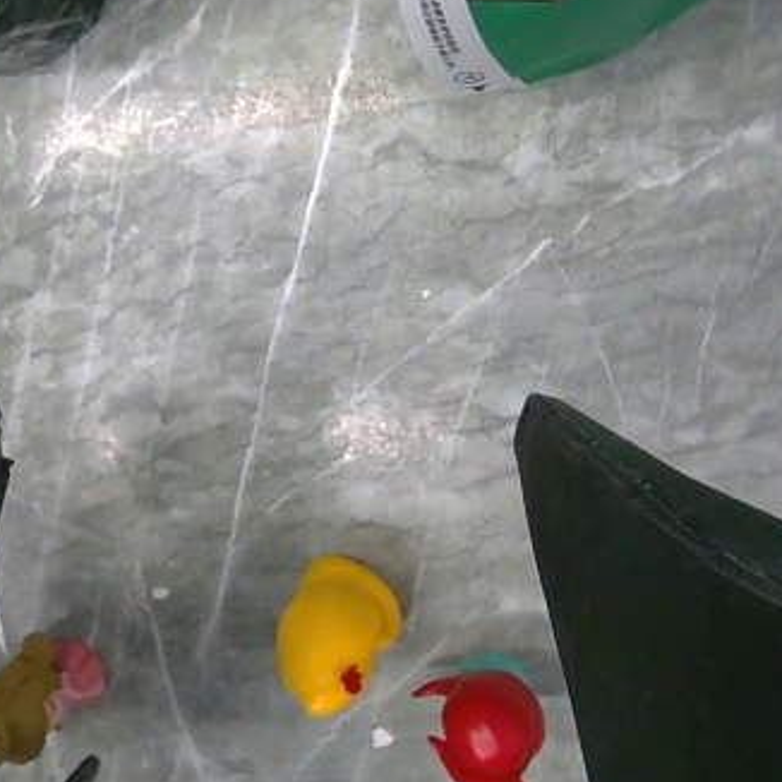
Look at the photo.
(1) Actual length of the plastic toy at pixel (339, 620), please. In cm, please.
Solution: Best guess, 5.3 cm.
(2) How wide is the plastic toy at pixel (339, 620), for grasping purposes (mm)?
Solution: Around 35 mm, I'd say.
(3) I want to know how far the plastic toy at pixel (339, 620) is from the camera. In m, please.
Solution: Depth: 0.325 m.
